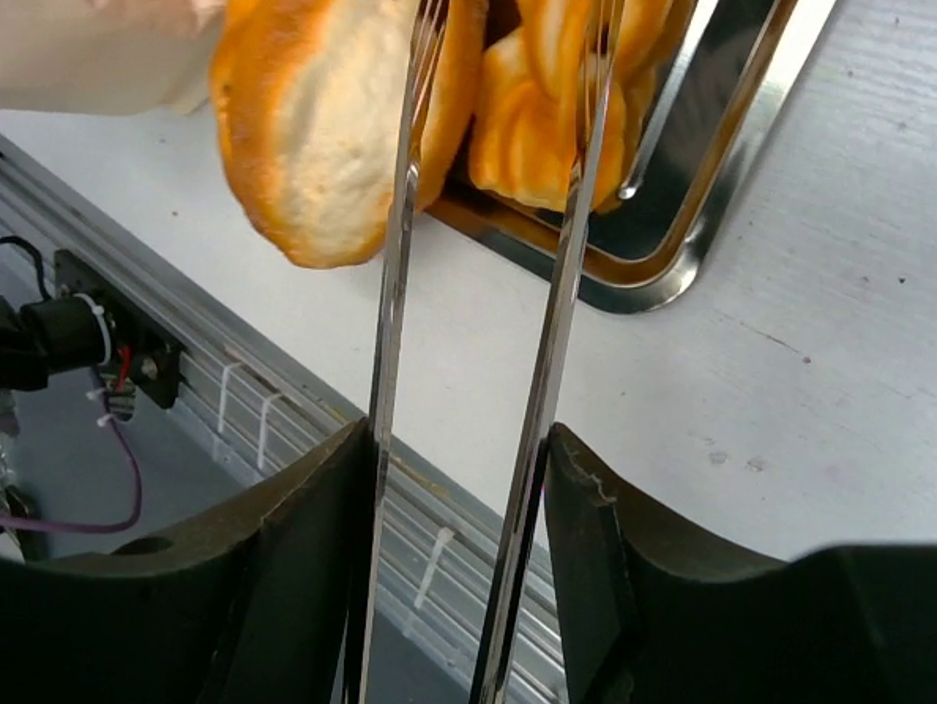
Would shifting the gripper slightly rightward, as seen by the camera, bring it nearer to the split round roll at (309,68)? No
If the photo were rotated a quarter turn counterclockwise, would the silver tray at (754,29) end up nearer the bottom or top? Top
